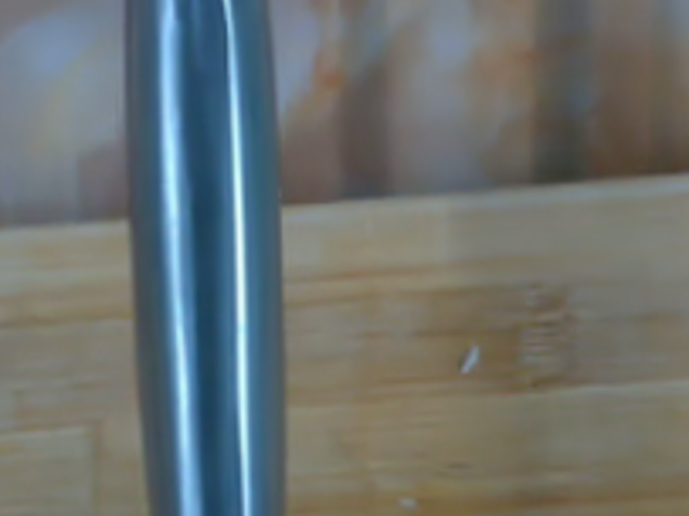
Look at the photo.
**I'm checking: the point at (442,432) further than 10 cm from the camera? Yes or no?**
yes

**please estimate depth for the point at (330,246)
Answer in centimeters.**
around 29.4 cm

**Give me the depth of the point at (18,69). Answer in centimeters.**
around 30.4 cm

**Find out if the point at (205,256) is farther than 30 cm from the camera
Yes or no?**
no

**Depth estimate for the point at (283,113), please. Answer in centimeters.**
around 30.9 cm

